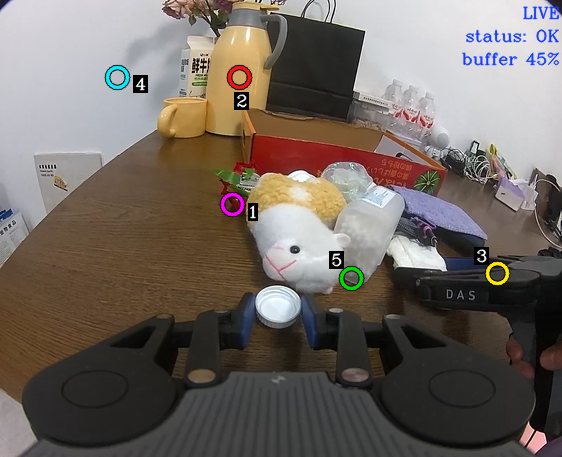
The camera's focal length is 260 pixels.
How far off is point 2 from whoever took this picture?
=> 460 millimeters
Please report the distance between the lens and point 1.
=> 272 millimeters
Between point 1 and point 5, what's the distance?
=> 141 millimeters
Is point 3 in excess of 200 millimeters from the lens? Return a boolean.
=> false
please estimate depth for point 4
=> 630 millimeters
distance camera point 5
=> 212 millimeters
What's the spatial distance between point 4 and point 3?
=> 1004 millimeters
